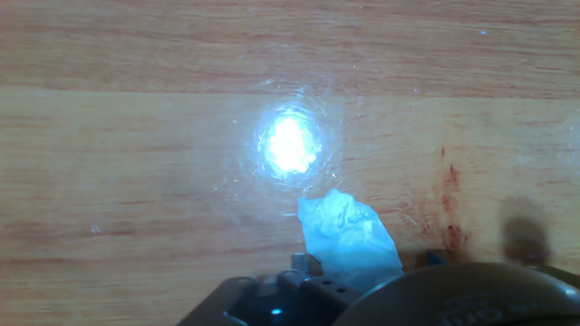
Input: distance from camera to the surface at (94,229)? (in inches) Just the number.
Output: 9.3
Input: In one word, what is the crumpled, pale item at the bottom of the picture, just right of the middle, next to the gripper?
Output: Tissue
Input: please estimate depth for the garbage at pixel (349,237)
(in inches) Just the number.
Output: 8.7
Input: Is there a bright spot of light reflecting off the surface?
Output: Yes, a bright glare shows near the middle of the surface.
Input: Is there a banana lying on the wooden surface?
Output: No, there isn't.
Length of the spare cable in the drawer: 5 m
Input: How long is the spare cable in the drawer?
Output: The spare cable in the drawer is 5 m long.
